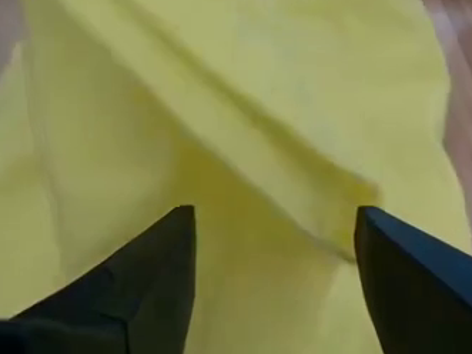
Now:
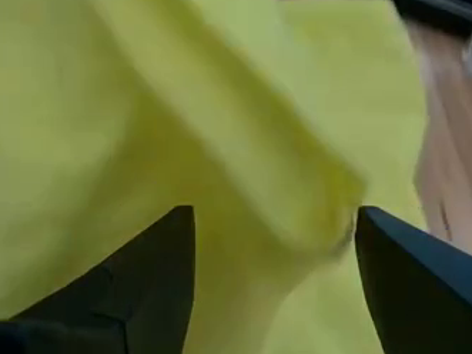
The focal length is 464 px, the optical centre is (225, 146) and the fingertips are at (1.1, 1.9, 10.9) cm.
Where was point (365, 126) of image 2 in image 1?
[388, 99]
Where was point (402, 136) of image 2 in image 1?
[426, 106]
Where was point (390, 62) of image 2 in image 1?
[405, 33]
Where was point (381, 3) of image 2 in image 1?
out of view
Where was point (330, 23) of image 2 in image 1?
[340, 5]
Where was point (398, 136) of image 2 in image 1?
[422, 107]
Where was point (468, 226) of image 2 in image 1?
out of view
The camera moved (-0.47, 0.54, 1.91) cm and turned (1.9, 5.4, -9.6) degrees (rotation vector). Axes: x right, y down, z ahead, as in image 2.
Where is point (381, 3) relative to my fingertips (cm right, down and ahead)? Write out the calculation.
Same point in image 1: out of view, so can't triangulate
Depth by eye ≈ 27.1 cm
Right of the camera = (x - centre x) × depth / focal length = (381 - 225) × 27.1 / 464 = 9.1 cm
Down from the camera = (y - centre y) × depth / focal length = (3 - 146) × 27.1 / 464 = -8.4 cm
Offset = (right, down, depth) - fingertips = (9.1, -8.4, 27.1) - (1.1, 1.9, 10.9) = (8.0, -10.3, 16.2) cm
Would the fingertips close on that exact spot? no
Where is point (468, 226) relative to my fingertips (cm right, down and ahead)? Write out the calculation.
Same point in image 1: out of view, so can't triangulate
Depth by eye ≈ 22.6 cm
Right of the camera = (x - centre x) × depth / focal length = (468 - 225) × 22.6 / 464 = 11.8 cm
Down from the camera = (y - centre y) × depth / focal length = (226 - 146) × 22.6 / 464 = 3.9 cm
Offset = (right, down, depth) - fingertips = (11.8, 3.9, 22.6) - (1.1, 1.9, 10.9) = (10.7, 2.0, 11.7) cm
Would the fingertips close on that exact spot? no
